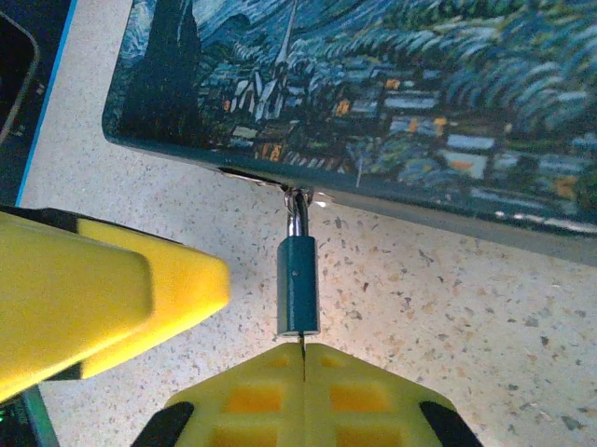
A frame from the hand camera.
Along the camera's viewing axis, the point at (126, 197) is 291 mm out.
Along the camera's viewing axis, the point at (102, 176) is 331 mm out.
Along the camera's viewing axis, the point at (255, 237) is 187 mm out.
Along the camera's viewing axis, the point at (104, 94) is 359 mm out.
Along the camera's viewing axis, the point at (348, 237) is 151 mm out.
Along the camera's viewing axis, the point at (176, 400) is 65 mm out.
